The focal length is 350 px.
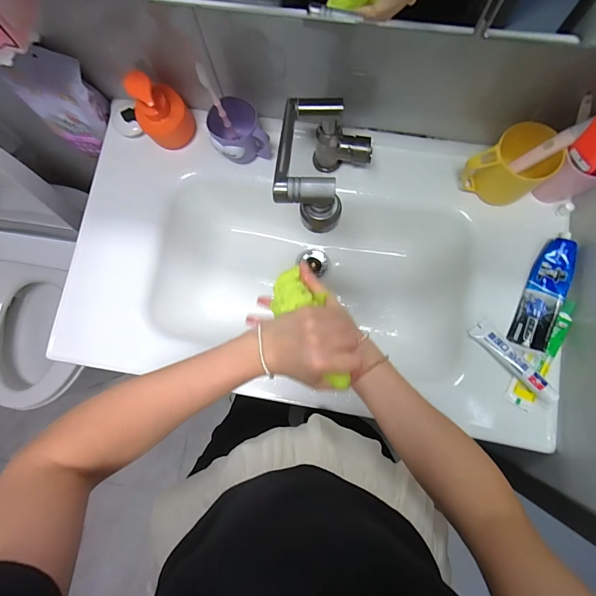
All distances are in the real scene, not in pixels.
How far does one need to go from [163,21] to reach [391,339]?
648 millimetres

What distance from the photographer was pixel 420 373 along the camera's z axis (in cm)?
60.6

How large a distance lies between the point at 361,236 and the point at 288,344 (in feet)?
1.370

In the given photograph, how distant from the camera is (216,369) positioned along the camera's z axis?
0.346 meters

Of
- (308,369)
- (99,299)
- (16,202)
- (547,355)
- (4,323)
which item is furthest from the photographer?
(4,323)

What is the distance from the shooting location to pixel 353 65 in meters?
0.550

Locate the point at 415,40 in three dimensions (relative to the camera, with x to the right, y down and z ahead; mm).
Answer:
(172, -376, 507)

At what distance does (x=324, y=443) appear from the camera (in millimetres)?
430

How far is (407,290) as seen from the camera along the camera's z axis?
652 millimetres

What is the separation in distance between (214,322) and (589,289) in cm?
65.5

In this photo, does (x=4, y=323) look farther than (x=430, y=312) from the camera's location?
Yes

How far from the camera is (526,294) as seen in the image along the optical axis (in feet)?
1.832

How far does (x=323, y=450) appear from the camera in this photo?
1.366 ft

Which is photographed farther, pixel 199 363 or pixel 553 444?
pixel 553 444

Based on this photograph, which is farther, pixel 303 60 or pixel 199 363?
pixel 303 60

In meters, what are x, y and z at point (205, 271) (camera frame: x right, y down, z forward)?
(-0.185, -0.054, 0.691)

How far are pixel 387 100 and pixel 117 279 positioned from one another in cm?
57.3

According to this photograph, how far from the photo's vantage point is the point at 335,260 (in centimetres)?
72.5

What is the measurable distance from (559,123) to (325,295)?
403 mm

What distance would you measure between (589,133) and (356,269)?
397 mm

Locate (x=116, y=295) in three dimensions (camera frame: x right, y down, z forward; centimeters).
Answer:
(-34.1, -0.4, 64.9)

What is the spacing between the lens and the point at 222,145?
0.553 metres

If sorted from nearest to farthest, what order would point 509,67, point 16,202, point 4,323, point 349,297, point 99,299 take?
point 509,67 → point 99,299 → point 349,297 → point 16,202 → point 4,323
